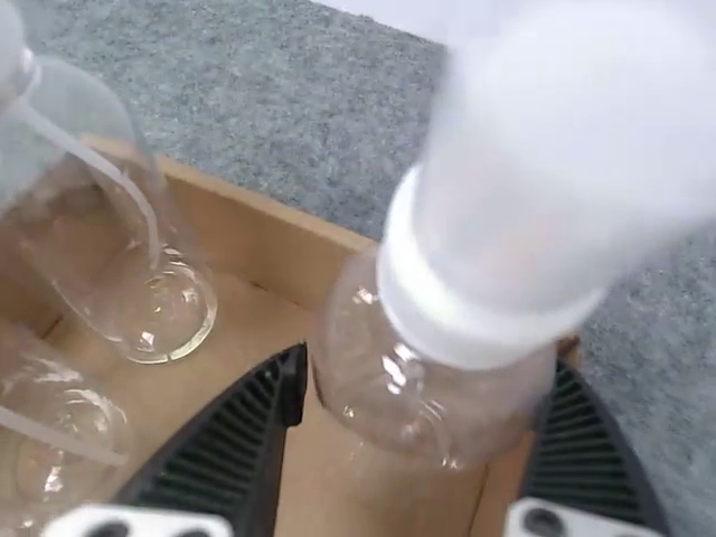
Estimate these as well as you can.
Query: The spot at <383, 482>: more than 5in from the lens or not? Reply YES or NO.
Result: YES.
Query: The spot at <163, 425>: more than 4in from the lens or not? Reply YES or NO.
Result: YES.
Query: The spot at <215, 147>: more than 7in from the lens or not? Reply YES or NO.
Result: YES.
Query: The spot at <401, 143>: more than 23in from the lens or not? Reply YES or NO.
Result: NO.
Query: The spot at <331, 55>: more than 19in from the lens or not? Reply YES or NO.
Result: NO.
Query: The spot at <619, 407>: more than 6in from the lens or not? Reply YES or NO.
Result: YES.
